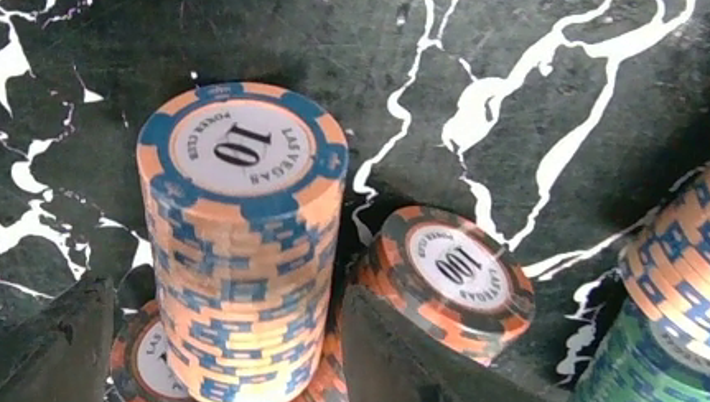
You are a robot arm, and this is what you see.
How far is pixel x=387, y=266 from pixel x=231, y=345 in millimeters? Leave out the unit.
40
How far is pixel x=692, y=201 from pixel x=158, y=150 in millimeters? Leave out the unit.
127
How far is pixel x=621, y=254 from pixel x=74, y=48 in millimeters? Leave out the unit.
159
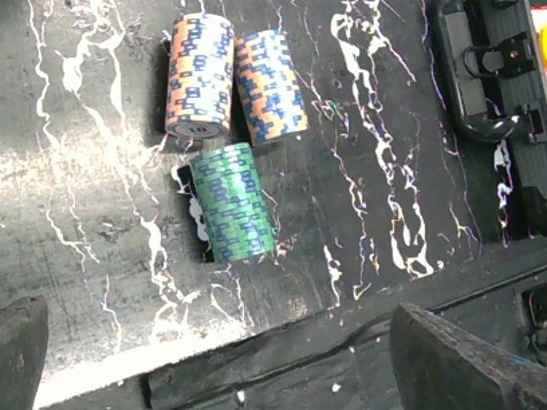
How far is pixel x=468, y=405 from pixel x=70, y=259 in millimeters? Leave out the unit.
269
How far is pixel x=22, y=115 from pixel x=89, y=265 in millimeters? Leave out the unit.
94
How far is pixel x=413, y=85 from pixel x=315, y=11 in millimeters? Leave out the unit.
107
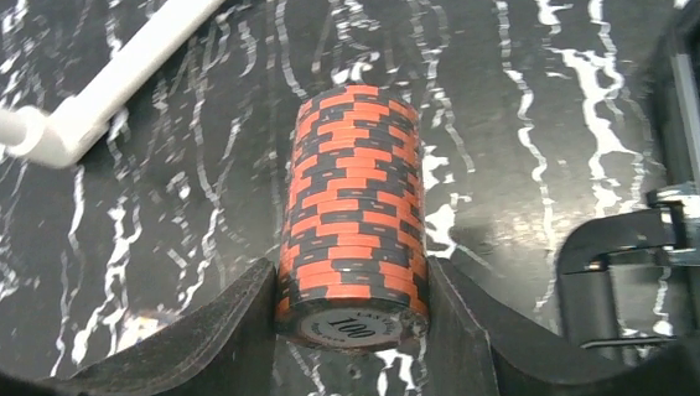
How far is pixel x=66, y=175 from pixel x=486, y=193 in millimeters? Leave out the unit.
308
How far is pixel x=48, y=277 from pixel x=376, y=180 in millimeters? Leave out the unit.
341
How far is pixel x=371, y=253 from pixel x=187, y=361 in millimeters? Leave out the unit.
61
